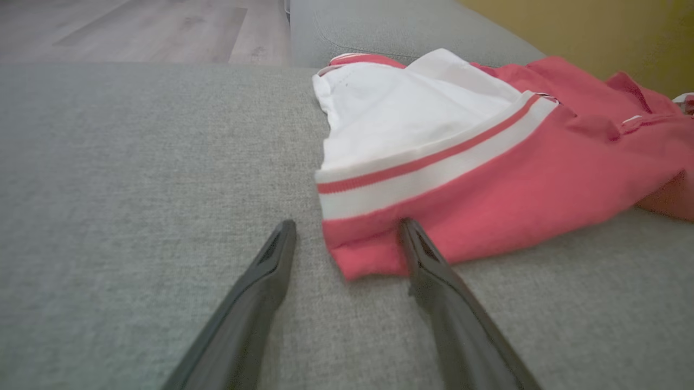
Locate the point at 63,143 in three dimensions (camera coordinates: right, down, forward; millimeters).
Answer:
(-115, -26, 102)

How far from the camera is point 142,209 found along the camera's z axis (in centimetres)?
8.7

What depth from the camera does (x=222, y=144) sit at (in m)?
0.115

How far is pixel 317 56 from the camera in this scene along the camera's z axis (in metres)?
0.442

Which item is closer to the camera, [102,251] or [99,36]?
[102,251]

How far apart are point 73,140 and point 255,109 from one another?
0.077 m

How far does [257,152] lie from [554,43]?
825 mm

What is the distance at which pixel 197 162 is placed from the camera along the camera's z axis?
0.345ft

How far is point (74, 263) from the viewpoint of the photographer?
72mm

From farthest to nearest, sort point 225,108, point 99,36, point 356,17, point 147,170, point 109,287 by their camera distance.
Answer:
point 99,36
point 356,17
point 225,108
point 147,170
point 109,287

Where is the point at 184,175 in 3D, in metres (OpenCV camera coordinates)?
(-0.062, -0.012, 0.100)

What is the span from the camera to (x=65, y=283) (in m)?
0.068

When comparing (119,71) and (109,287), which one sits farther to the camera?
(119,71)

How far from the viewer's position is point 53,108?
0.117 metres

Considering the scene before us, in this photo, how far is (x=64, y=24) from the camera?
1.028 metres

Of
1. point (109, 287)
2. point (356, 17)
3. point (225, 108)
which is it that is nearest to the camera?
point (109, 287)

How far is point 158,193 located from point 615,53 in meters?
0.794

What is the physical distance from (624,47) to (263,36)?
1265 mm

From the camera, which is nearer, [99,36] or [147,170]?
[147,170]

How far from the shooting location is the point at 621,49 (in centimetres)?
48.9

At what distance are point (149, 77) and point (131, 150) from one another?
0.074 m

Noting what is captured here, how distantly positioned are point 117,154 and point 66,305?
0.204 ft

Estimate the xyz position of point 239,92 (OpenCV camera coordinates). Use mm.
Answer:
(-60, -64, 148)
